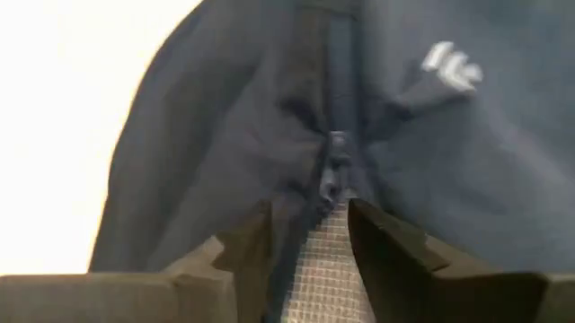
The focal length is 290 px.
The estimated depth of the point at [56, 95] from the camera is 18 centimetres.
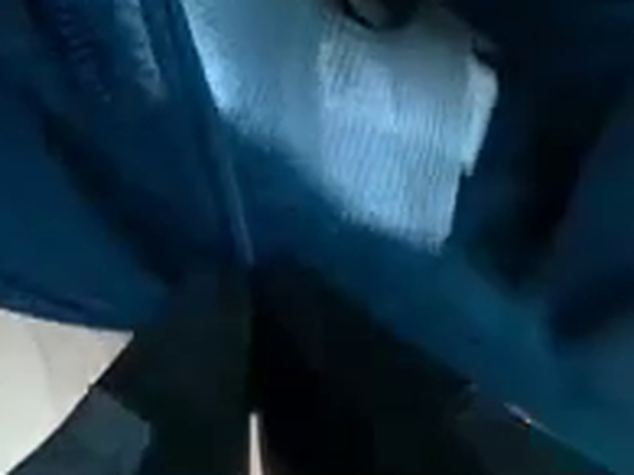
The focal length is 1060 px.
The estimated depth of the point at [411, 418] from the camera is 7 centimetres.
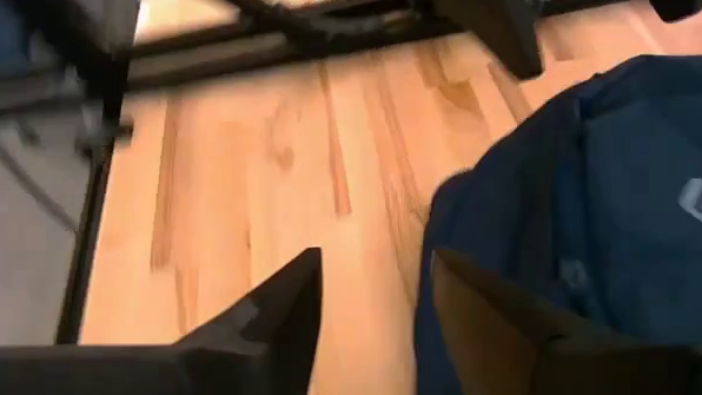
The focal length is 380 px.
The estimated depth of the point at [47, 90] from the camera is 41 centimetres.
